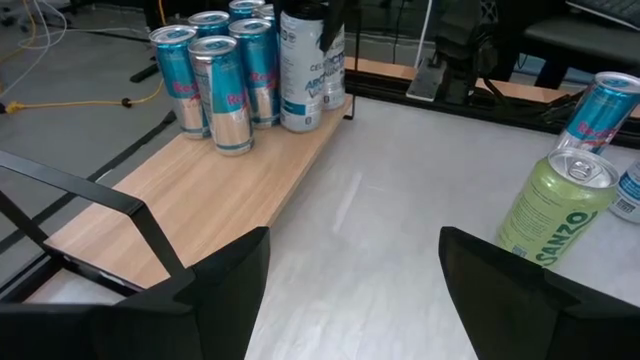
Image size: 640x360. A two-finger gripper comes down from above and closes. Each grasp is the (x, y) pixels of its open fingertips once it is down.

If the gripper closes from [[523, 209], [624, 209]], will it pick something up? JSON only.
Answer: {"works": true}

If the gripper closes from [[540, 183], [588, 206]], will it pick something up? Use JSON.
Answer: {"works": false, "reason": "too_narrow"}

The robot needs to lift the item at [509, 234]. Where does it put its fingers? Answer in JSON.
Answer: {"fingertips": [[517, 172], [616, 220]]}

